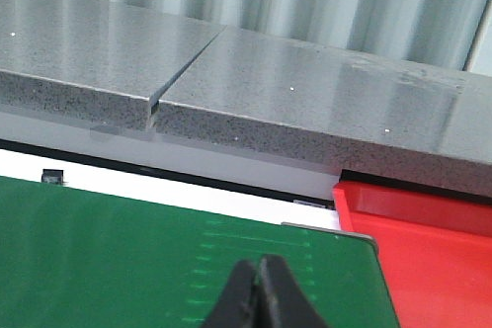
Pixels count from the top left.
left or right the red tray near [479, 276]: right
gripper advance to level with the red tray near [479, 276] (cm): 32.6
